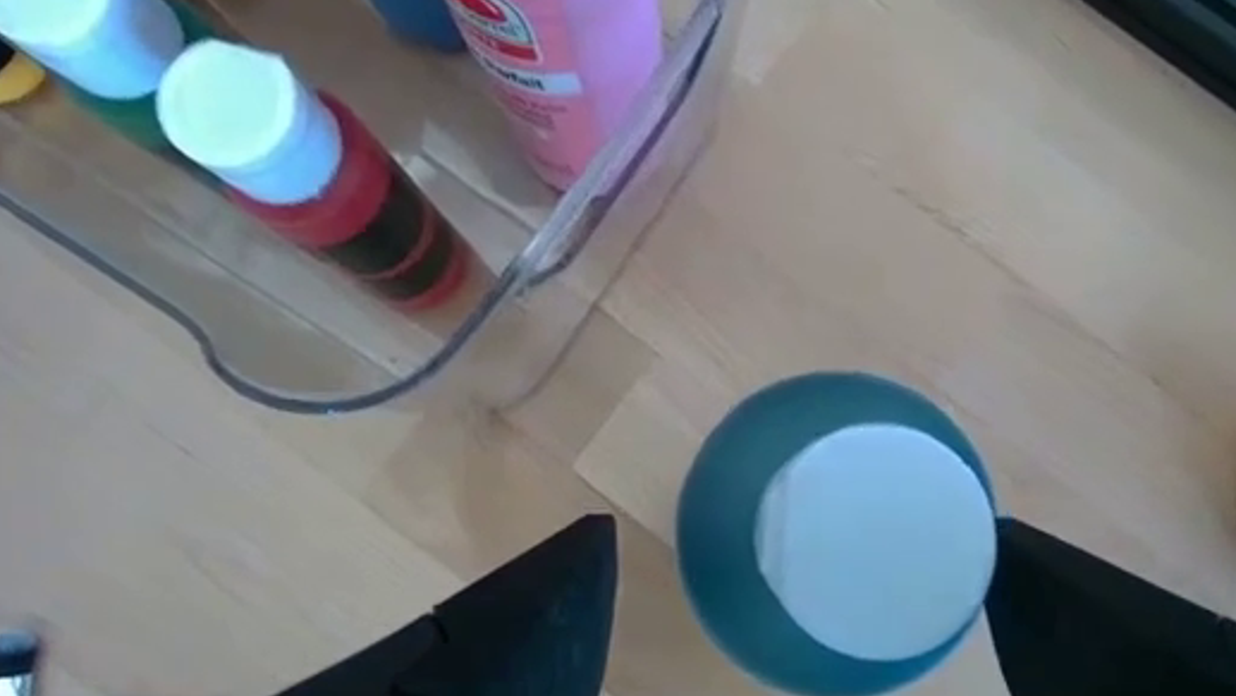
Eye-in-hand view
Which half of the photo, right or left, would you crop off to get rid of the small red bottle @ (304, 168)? Left
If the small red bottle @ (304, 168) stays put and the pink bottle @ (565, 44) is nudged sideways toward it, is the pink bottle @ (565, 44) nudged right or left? Left
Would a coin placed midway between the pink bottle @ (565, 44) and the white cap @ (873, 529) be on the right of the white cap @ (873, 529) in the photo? No
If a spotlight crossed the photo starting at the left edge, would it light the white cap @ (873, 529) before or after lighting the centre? After
